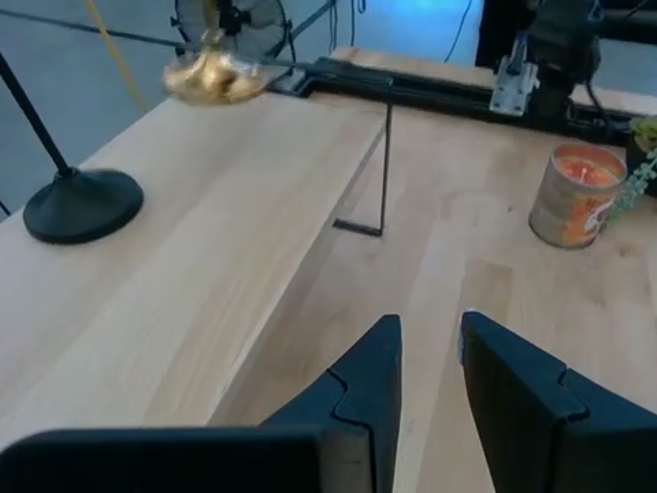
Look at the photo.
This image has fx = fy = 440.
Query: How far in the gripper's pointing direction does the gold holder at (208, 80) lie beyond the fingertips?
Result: 0.226 meters
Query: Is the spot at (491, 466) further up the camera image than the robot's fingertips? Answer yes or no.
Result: no
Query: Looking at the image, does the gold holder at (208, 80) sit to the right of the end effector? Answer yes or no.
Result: no
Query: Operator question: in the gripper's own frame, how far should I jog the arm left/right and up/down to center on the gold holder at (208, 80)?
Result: left by 0.133 meters, then up by 0.063 meters
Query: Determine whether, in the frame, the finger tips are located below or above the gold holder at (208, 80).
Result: below
